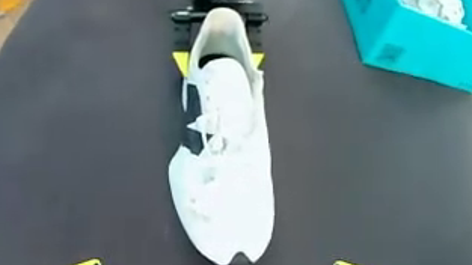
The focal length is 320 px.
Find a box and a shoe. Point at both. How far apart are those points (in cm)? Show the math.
Box: pixel (401, 41), depth ≈ 43.7 cm
Shoe: pixel (220, 181), depth ≈ 30.2 cm
Difference across the image ≈ 36.5 cm
Depth difference = 43.7 - 30.2 = 13.5 cm
Straight-line distance = √(difference across the image² + depth difference²) = √(36.5² + 13.5²) = 38.9 cm
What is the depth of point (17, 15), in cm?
156.2
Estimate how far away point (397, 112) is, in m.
0.458
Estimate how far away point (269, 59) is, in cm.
47.9
